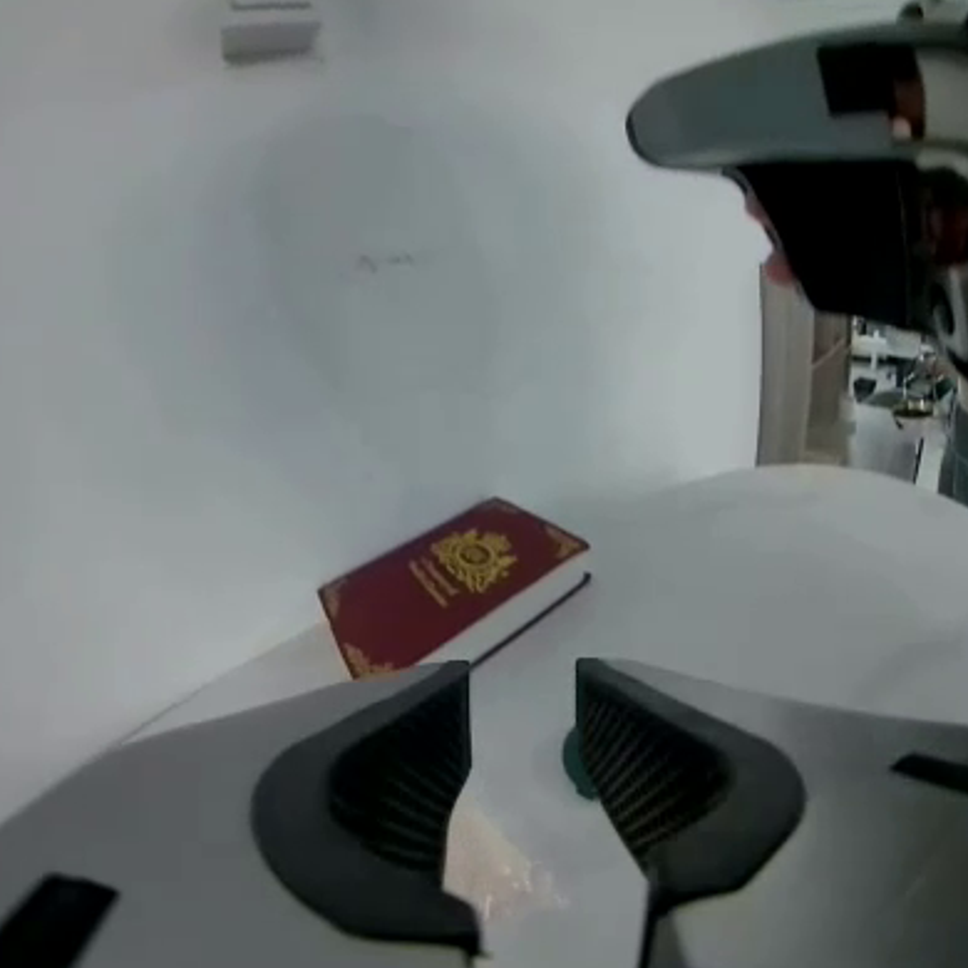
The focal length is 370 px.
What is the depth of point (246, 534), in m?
0.291
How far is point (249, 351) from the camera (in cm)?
25.9
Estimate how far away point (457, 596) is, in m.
0.296
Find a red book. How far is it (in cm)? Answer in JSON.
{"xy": [472, 584], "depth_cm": 30.7}
